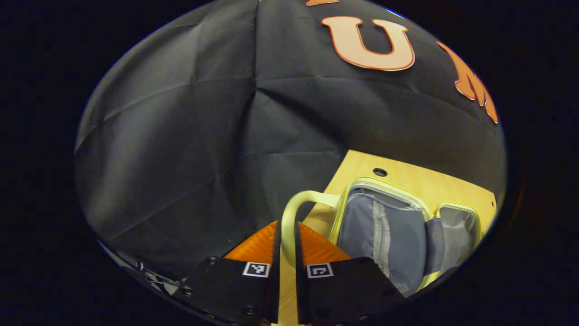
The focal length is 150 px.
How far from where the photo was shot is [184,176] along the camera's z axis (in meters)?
0.407

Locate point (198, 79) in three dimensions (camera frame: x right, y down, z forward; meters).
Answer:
(-0.295, -0.319, 0.324)

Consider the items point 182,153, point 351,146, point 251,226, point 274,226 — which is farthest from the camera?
point 251,226

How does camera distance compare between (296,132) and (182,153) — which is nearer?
(182,153)

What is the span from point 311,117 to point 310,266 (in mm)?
577

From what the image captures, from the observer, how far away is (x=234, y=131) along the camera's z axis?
1.727ft

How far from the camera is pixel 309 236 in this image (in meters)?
0.108

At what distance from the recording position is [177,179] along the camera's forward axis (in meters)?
0.385

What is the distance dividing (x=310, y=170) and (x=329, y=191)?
30.9cm

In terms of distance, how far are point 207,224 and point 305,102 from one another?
725 mm

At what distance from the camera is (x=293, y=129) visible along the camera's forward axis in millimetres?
600

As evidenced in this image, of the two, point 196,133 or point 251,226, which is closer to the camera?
point 196,133

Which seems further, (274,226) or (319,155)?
(319,155)

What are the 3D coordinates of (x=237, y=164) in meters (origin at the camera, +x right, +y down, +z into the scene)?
(-0.221, -0.006, 0.593)

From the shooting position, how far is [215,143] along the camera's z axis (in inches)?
18.83

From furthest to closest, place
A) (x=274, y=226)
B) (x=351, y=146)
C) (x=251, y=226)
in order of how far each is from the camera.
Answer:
1. (x=251, y=226)
2. (x=351, y=146)
3. (x=274, y=226)

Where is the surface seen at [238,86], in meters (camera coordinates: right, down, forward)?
(-0.194, -0.346, 0.453)

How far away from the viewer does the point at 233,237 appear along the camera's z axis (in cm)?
67.4

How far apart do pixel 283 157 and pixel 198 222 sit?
0.515 metres

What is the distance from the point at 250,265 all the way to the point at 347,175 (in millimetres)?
443

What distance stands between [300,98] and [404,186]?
0.529 m

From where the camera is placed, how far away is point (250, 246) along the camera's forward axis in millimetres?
90

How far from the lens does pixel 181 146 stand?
1.223ft
